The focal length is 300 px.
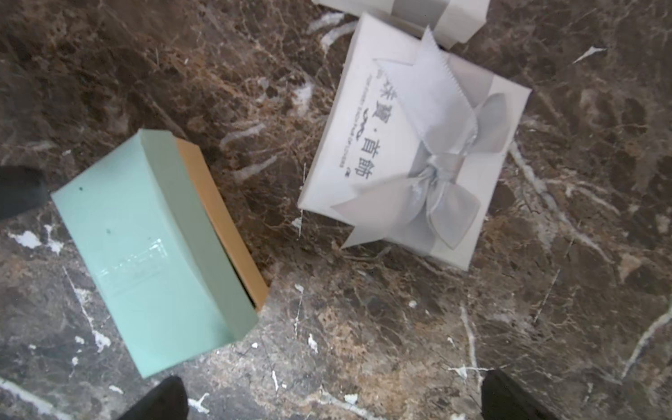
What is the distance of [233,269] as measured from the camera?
129mm

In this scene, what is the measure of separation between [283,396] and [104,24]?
19.2cm

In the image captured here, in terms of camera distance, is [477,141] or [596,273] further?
[596,273]

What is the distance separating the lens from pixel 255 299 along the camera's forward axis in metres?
0.134

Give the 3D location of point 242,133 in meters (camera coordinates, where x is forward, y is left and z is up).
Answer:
(0.149, 0.047, 0.035)

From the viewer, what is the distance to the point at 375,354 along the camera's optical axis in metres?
0.161

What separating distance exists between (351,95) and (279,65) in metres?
0.055

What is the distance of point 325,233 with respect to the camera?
15.5cm

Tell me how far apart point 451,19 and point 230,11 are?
10.1cm

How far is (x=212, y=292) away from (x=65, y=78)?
0.121m

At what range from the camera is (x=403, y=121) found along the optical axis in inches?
4.57

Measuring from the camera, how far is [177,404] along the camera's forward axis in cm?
9.0

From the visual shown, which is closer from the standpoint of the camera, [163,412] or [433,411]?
[163,412]

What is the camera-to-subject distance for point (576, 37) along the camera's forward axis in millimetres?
161

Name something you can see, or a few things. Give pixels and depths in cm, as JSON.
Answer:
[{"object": "worktop", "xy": [601, 184], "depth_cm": 16.7}, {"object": "white bow boxes", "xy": [411, 146], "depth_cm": 11.6}, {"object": "teal box", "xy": [146, 249], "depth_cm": 11.4}]

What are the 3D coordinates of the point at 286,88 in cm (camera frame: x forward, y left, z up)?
(15.0, 2.4, 5.6)

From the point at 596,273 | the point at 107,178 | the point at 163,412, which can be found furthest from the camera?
the point at 596,273

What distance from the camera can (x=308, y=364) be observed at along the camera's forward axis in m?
0.158
